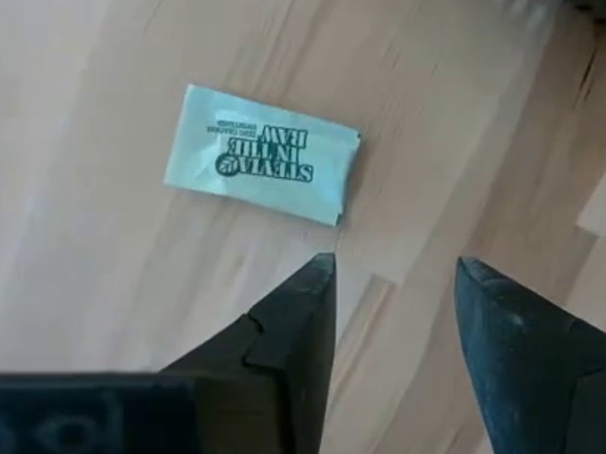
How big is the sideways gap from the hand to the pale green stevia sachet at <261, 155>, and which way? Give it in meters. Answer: left by 0.044 meters
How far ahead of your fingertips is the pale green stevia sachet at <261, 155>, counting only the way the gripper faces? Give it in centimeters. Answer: approx. 6.3 centimeters
